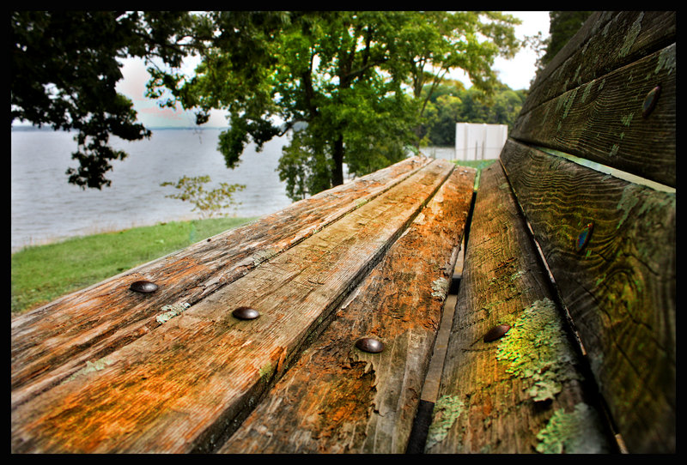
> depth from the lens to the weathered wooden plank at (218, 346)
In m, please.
0.448 m
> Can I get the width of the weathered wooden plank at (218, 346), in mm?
106 mm
